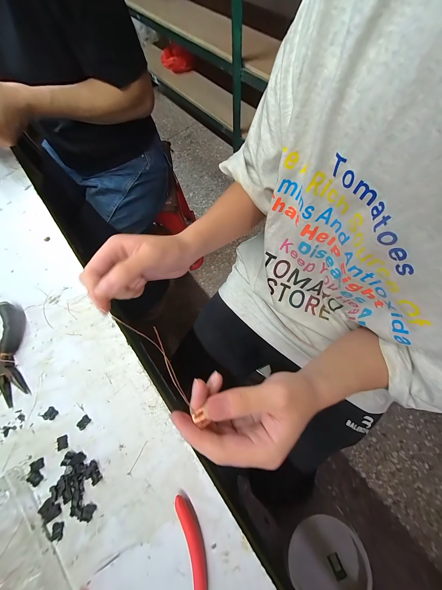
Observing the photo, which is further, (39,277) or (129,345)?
(39,277)

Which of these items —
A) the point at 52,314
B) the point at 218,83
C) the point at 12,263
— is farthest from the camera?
the point at 218,83

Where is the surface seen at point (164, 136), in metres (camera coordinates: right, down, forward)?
(-0.445, -1.255, 1.571)

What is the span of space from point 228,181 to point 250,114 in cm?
48.3

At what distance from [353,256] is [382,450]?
98.6 cm

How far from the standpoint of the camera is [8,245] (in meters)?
0.319

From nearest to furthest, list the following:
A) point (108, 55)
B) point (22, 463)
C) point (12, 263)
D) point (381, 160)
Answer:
point (381, 160) → point (22, 463) → point (12, 263) → point (108, 55)

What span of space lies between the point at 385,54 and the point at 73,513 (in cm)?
47.5

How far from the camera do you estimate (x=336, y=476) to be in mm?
798

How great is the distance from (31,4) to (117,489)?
62.3 centimetres

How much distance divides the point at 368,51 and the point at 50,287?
423 millimetres

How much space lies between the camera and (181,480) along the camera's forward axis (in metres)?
0.196

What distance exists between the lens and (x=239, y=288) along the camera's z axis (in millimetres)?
437

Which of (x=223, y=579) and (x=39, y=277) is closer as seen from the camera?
(x=223, y=579)

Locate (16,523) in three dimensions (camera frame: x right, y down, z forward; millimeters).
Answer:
(-198, 222, 192)

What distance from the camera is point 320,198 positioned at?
241 mm

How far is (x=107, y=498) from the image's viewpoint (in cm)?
19.9

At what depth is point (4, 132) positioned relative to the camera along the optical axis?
0.346 m

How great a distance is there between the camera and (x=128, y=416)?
22.1 centimetres

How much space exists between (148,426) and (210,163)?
160.8 cm

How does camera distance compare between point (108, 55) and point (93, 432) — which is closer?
point (93, 432)

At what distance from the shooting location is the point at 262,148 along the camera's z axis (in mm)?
253

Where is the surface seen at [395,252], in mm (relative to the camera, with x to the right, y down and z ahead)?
(165, -40, 186)
